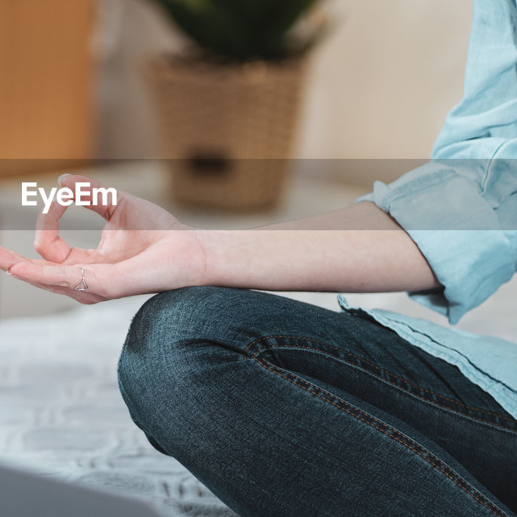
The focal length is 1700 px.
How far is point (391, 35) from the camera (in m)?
2.167
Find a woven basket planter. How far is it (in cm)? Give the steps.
Pixel: (227, 129)
Opposite edges: (210, 64), (247, 208)
Size in the image = sqrt((247 - 210)**2 + (208 - 64)**2) = 149 px
Real size ~ 17.8 cm
Distance = focal length * real size / size in the image = 1700 * 17.8 / 149 = 203.1 cm
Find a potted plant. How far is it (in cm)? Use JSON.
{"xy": [234, 60], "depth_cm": 203.8}
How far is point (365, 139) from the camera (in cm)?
223.6
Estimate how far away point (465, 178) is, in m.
1.186
